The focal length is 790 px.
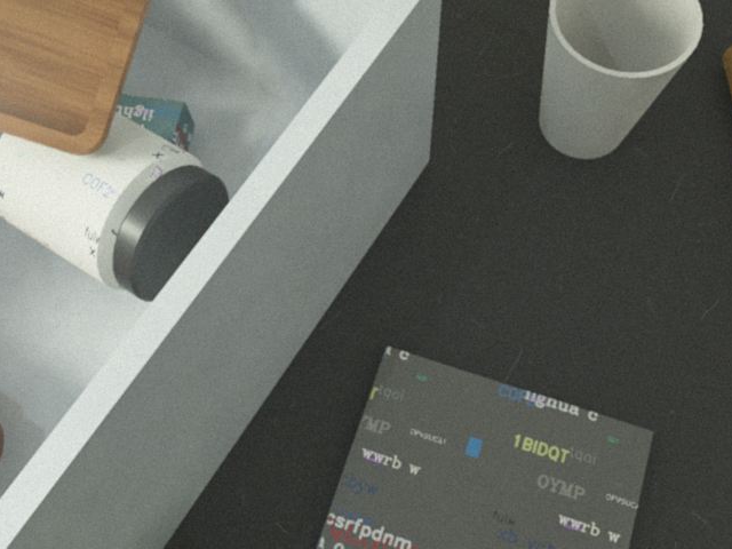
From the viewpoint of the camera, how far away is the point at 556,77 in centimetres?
43.6

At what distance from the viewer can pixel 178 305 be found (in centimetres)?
29.1

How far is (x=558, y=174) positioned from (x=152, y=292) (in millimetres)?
257

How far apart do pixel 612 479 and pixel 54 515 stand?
0.903 ft

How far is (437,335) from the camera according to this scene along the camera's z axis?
46.0 centimetres

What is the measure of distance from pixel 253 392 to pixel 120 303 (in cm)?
10.8

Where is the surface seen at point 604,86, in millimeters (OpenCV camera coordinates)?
(125, -98, 411)

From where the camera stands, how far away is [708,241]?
0.47m

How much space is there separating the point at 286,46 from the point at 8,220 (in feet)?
0.58

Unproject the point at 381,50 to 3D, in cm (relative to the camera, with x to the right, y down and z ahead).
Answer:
(0.7, -9.3, 32.9)

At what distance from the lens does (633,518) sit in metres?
0.41

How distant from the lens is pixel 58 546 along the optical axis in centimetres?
30.0

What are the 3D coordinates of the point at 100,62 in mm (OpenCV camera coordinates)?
(-126, -101, 380)

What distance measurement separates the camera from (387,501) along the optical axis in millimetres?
416

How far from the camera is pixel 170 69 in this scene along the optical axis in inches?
20.87

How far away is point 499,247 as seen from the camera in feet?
1.57

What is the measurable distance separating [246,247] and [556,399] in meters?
0.22
